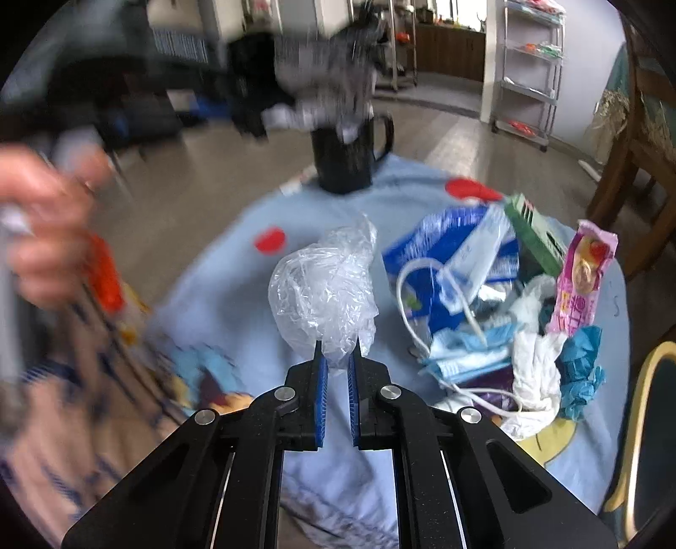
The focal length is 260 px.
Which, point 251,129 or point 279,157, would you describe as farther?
point 279,157

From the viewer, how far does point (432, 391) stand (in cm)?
17.2

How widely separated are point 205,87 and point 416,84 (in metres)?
2.757

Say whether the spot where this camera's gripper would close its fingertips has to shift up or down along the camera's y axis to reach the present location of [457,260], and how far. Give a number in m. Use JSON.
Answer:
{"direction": "up", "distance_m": 0.050}

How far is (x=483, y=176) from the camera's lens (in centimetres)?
78.4

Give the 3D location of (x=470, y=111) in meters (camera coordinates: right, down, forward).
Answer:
(0.899, -1.151, 1.342)

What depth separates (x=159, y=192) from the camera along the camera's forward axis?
1.087 meters

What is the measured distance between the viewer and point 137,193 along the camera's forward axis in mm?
1189

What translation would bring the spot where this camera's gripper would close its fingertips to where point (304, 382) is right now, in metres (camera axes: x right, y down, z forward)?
(-0.013, 0.000, -0.044)

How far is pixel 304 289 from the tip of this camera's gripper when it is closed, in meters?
0.037

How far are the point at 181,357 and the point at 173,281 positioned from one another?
56.1 cm

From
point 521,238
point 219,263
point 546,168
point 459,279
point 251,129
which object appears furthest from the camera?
point 546,168

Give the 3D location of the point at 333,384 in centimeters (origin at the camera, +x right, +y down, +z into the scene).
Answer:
(-0.4, 7.8, 18.3)

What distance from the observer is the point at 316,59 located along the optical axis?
3.91 inches

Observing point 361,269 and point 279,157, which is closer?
point 361,269

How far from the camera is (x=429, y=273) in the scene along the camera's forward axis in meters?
0.149

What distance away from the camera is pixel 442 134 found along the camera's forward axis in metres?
1.047

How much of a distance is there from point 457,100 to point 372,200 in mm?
2008

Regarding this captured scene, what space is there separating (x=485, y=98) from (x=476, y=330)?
1.647 meters

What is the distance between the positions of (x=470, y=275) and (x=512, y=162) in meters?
1.072

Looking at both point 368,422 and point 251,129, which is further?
point 251,129

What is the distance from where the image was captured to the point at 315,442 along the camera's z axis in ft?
0.206

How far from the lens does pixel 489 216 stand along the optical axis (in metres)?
0.170

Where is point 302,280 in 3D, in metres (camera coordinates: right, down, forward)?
(-0.017, 0.000, 0.124)

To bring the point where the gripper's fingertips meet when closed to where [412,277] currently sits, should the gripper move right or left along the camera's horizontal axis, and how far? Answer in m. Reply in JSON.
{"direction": "right", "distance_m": 0.044}

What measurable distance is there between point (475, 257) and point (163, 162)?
2052 millimetres

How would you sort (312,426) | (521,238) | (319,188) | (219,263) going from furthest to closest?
(319,188)
(219,263)
(521,238)
(312,426)
